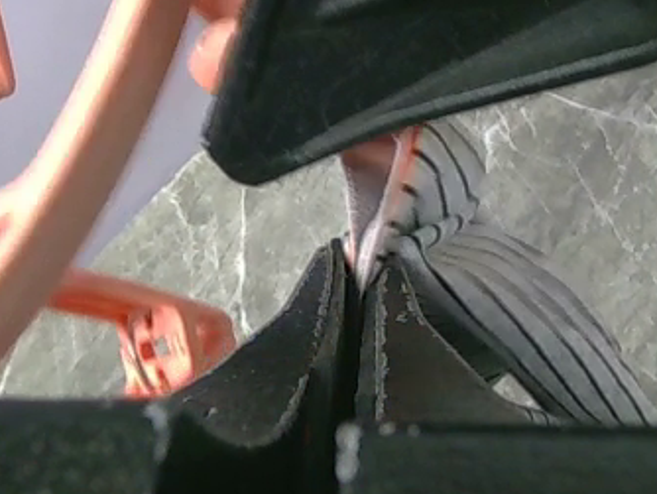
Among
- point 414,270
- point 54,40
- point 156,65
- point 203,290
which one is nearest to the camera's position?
point 156,65

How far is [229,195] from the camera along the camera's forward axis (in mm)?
596

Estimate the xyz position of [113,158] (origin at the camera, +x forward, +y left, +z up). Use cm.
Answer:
(10.6, 2.9, 1.2)

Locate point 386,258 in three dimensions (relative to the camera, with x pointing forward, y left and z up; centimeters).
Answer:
(13.9, -1.1, -0.2)

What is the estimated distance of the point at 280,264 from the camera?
0.548m

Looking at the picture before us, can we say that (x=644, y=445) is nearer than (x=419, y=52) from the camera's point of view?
Yes

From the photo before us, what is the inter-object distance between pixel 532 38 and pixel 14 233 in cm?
7.8

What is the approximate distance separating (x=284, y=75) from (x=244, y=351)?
1.76 inches

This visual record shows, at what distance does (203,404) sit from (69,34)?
0.500m

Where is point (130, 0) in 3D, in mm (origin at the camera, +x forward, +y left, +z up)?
(106, 27, 34)

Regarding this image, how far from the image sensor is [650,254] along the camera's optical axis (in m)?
0.432

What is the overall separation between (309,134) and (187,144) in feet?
1.694

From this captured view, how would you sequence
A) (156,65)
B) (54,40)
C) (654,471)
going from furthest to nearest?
(54,40) > (156,65) > (654,471)

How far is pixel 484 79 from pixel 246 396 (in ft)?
0.207

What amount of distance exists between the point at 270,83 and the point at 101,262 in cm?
53.6

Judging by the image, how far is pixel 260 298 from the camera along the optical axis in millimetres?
544

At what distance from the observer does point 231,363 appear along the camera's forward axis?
94 millimetres

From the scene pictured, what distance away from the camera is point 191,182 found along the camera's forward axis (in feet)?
2.034

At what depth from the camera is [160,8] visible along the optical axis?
0.108 metres

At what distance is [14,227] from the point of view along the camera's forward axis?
103mm

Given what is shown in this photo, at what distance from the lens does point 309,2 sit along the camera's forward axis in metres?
0.111

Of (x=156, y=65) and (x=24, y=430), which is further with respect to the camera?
(x=156, y=65)

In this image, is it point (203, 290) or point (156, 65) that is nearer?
point (156, 65)
